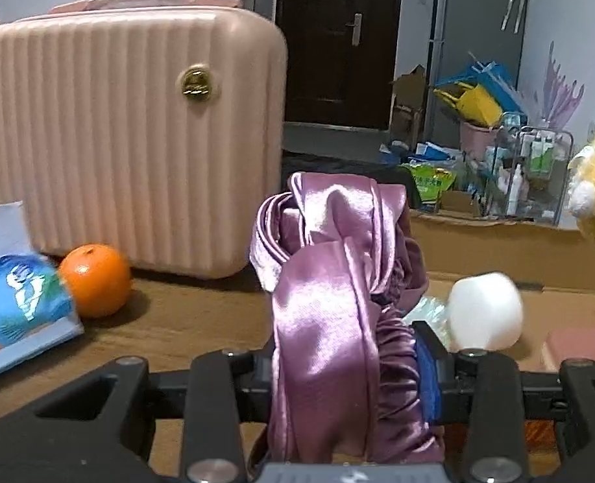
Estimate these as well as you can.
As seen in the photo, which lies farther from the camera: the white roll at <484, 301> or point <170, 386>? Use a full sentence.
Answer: Ranking the white roll at <484, 301> and point <170, 386> by depth, the farther comes out as the white roll at <484, 301>.
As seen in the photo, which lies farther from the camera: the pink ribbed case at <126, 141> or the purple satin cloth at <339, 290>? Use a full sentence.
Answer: Ranking the pink ribbed case at <126, 141> and the purple satin cloth at <339, 290> by depth, the farther comes out as the pink ribbed case.
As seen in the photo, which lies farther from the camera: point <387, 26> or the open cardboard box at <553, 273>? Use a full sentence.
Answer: Ranking point <387, 26> and the open cardboard box at <553, 273> by depth, the farther comes out as point <387, 26>.
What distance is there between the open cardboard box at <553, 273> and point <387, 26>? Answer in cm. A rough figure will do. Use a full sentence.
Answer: The segment joining the open cardboard box at <553, 273> and point <387, 26> has a length of 433 centimetres.
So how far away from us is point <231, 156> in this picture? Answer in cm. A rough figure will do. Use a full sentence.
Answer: The camera sees point <231, 156> at a depth of 37 centimetres.
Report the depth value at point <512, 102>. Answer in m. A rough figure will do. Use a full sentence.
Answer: In camera coordinates, point <512, 102> has a depth of 2.11 metres.
